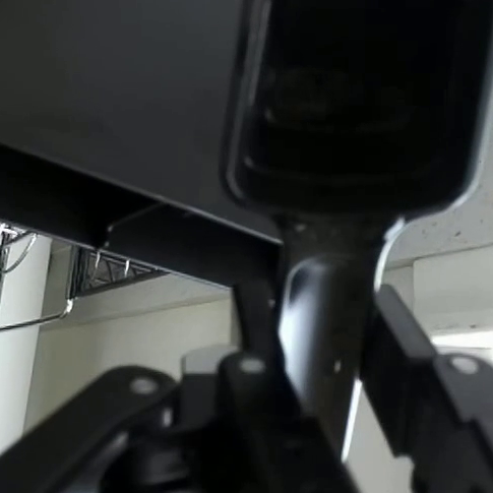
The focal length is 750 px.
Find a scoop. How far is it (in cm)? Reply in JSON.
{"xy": [367, 81], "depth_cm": 13.1}
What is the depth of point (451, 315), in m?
0.487
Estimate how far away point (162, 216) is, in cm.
27.6
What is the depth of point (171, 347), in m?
0.768
